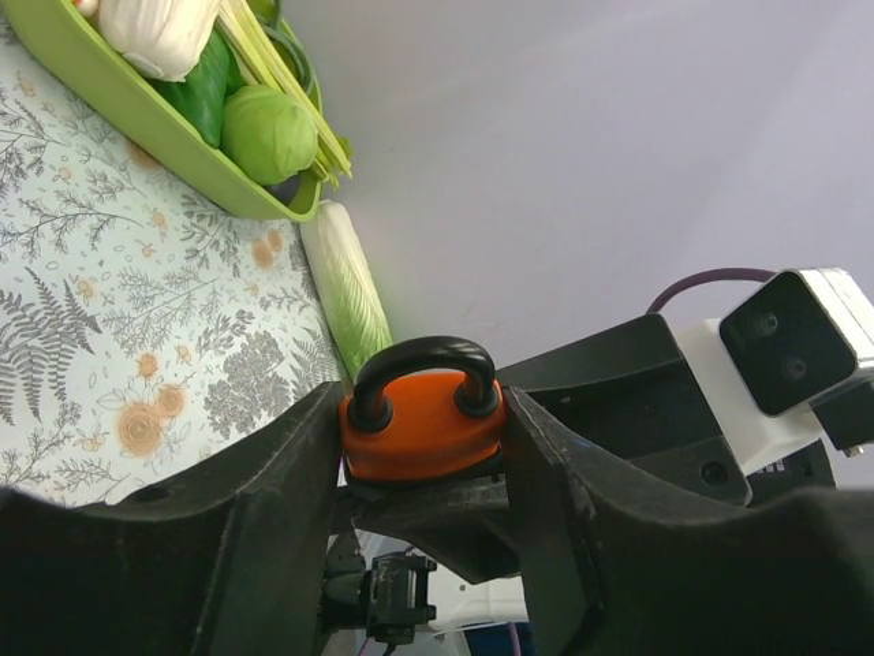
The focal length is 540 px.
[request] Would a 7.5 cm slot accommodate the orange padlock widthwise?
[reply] yep
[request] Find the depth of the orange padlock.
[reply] 13.6 cm
